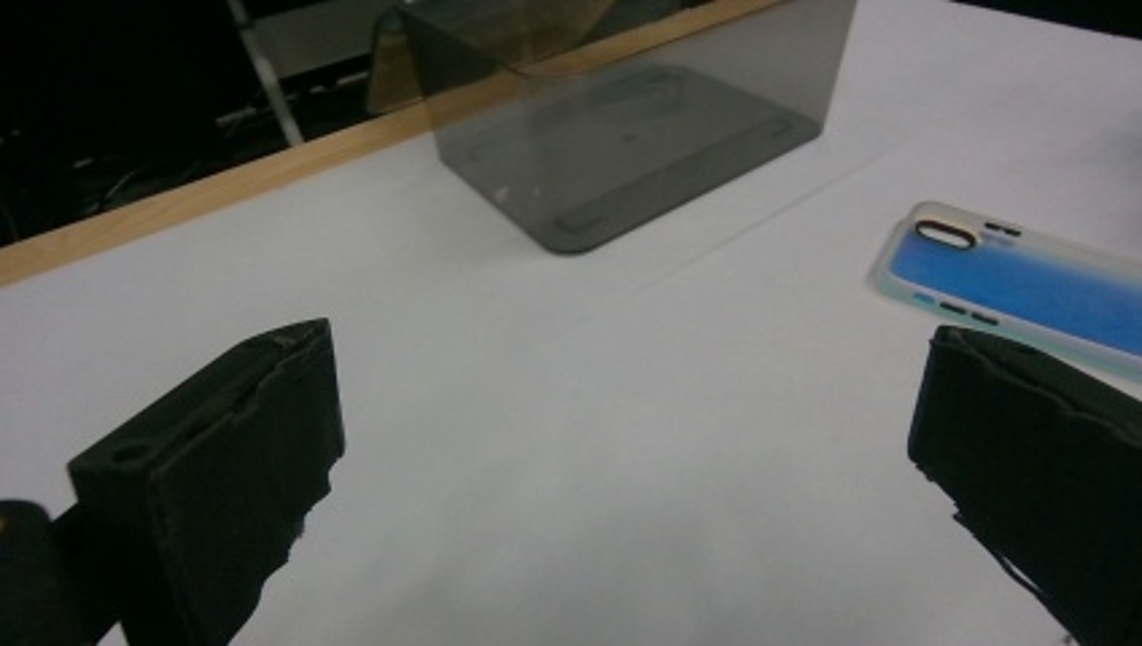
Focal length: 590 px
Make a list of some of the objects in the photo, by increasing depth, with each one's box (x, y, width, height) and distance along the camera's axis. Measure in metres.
1. transparent gray plastic box: [401, 0, 455, 253], 0.273 m
2. blue phone case: [875, 202, 267, 172], 0.280 m

